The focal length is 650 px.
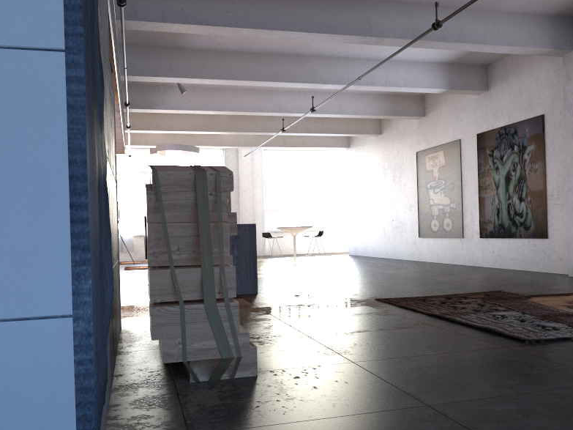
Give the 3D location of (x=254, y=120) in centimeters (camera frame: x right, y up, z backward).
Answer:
(-84, 249, -1733)

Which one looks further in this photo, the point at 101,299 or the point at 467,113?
the point at 467,113

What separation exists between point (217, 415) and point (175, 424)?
0.67 feet

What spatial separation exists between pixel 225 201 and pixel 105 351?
5.96 feet

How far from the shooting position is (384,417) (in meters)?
2.84

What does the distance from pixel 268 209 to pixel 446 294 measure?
52.0ft

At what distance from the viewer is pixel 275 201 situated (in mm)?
23414

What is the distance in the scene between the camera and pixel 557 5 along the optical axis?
907 cm

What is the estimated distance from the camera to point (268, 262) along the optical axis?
1777cm

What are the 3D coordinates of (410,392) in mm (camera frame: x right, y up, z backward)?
(633, -908, -3260)

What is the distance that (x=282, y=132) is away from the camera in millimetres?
16075

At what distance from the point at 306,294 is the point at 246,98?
6880 mm

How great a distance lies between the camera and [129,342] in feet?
17.3

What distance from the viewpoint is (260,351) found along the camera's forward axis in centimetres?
458

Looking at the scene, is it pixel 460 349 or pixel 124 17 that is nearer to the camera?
pixel 460 349

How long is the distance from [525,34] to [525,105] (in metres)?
2.09

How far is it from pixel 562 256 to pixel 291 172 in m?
14.1

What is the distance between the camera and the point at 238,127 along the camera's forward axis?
1722 centimetres

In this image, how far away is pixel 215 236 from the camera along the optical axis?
3.85 m

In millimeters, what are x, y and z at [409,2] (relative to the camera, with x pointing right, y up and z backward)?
(1707, 2951, -8959)

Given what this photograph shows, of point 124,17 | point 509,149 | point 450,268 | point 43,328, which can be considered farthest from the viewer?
point 450,268

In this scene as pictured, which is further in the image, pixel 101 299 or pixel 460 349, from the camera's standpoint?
pixel 460 349

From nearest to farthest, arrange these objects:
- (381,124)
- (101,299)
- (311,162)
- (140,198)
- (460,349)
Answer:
(101,299) < (460,349) < (381,124) < (140,198) < (311,162)
